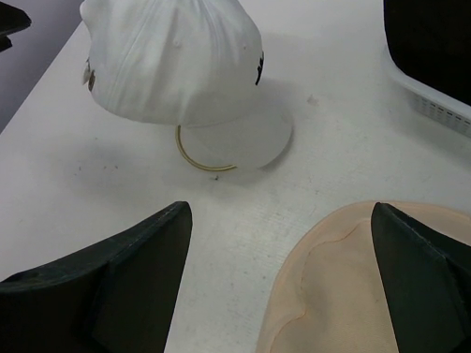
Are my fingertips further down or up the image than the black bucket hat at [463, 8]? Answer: Down
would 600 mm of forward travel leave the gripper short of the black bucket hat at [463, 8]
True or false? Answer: False
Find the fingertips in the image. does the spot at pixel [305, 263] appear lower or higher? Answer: Lower
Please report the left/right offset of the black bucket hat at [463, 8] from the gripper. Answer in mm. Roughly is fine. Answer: Right by 181 mm
